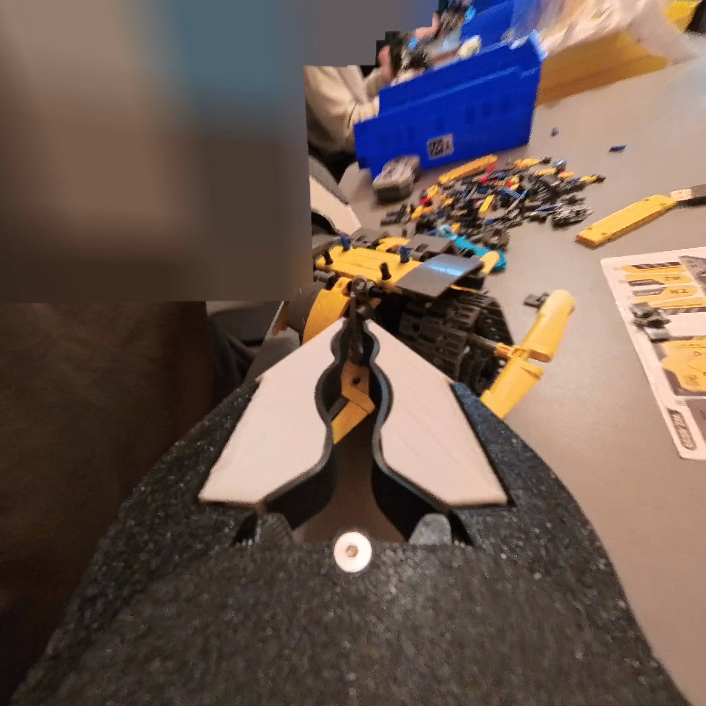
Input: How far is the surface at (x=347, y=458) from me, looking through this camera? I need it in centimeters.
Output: 24 centimeters
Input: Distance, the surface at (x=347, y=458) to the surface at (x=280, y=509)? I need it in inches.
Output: 7 inches
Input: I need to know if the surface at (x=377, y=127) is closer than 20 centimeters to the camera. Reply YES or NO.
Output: NO
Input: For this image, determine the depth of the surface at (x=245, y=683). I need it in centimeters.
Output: 4 centimeters
